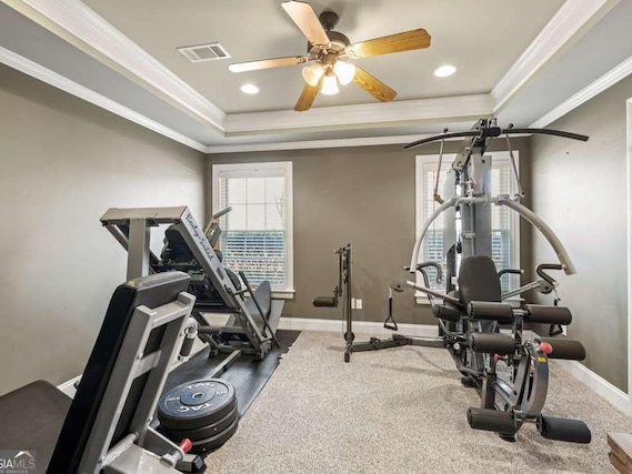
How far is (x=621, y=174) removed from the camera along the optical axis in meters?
2.21

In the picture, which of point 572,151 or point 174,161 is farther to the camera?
point 174,161

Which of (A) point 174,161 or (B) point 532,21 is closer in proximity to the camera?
(B) point 532,21

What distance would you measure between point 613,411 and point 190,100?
4.56 meters

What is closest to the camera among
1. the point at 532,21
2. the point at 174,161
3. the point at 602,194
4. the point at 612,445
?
the point at 612,445

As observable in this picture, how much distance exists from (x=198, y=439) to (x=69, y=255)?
71.1 inches

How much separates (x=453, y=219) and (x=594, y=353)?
1598mm

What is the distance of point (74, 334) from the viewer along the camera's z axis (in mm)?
2496

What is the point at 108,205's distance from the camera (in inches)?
111

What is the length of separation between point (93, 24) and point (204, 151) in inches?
91.1

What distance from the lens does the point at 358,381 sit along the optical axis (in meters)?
2.66

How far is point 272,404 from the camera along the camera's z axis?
2329 millimetres

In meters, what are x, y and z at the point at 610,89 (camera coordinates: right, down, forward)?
(2.32, -1.16, 2.30)

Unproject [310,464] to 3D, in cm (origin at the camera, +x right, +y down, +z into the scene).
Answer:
(-3, 132, 172)

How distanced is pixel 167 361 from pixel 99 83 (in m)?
2.55

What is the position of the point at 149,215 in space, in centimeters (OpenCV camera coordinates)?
(-112, -14, 203)

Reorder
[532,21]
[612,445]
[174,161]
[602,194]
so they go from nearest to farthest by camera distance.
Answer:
1. [612,445]
2. [532,21]
3. [602,194]
4. [174,161]

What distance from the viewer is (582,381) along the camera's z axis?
8.50ft

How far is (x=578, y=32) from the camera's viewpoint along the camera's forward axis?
1878 millimetres

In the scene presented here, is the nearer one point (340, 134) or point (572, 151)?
point (572, 151)

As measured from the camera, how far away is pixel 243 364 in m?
3.04

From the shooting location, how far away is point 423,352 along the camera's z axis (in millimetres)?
3258

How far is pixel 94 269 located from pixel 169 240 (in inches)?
34.7
